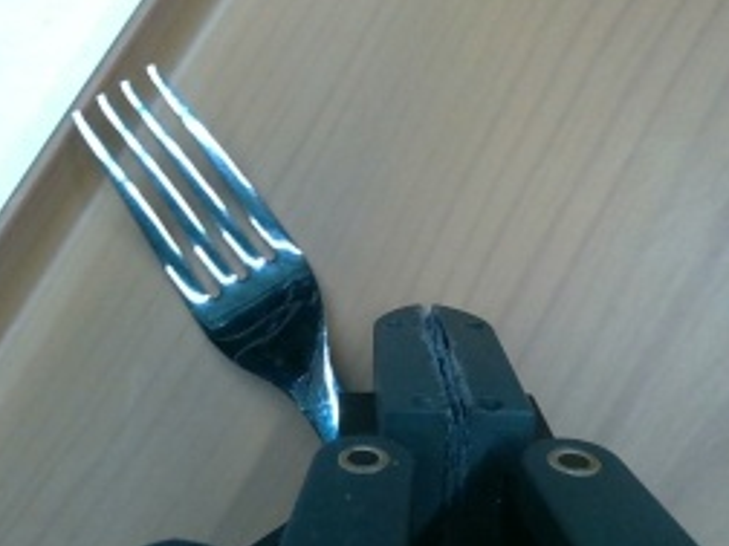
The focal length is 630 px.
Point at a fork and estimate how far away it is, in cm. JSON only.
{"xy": [247, 287], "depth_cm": 12.4}
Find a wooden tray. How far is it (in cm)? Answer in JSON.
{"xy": [652, 166], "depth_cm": 12.7}
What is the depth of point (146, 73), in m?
0.135
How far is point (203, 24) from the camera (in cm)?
13.9
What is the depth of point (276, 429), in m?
0.119
